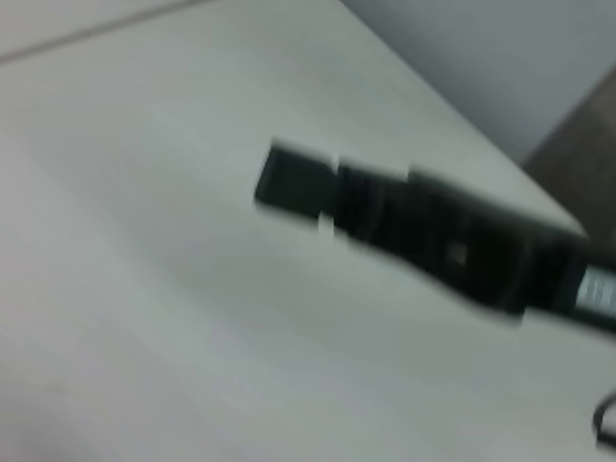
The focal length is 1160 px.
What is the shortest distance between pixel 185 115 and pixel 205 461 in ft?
0.68

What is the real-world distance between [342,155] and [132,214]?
15.9 cm

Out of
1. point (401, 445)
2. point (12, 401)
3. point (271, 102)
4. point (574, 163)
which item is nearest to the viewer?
point (12, 401)

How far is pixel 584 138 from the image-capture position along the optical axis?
236.3 centimetres

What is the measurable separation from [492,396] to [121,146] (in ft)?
0.71

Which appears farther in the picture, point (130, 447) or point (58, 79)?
point (58, 79)

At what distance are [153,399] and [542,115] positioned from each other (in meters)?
0.38

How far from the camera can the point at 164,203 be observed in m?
0.54

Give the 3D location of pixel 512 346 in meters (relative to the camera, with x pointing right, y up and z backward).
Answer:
(0.106, -0.060, -0.603)

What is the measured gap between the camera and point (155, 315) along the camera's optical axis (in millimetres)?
485

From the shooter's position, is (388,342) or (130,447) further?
(388,342)

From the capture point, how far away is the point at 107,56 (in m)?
0.59

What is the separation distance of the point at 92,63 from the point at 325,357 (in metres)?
0.19

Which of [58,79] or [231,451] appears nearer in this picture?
[231,451]

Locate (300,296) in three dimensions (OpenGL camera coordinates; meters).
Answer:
(-0.004, -0.031, -0.541)

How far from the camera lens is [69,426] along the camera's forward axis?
425 millimetres

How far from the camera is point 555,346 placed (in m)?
0.62

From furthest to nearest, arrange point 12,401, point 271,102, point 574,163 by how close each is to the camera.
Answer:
1. point 574,163
2. point 271,102
3. point 12,401

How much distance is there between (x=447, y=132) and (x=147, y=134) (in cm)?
22.7

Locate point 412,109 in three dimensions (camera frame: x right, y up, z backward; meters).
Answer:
(0.065, 0.075, -0.716)

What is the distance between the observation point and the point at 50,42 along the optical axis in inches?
22.53

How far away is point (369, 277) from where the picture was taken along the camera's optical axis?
1.899 feet

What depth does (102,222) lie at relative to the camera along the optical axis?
50.6 centimetres
